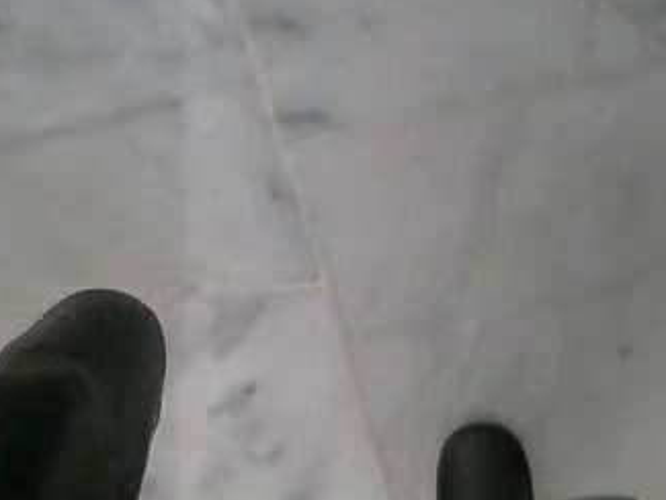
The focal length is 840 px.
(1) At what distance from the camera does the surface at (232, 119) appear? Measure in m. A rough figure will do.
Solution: 0.65
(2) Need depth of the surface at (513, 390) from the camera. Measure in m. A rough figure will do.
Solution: 0.63
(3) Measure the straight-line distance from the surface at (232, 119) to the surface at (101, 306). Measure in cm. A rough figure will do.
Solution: 56
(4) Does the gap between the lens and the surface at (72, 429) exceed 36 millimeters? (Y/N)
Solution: Y
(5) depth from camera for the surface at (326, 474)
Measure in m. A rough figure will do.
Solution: 0.64
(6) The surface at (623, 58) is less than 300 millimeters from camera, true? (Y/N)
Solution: N
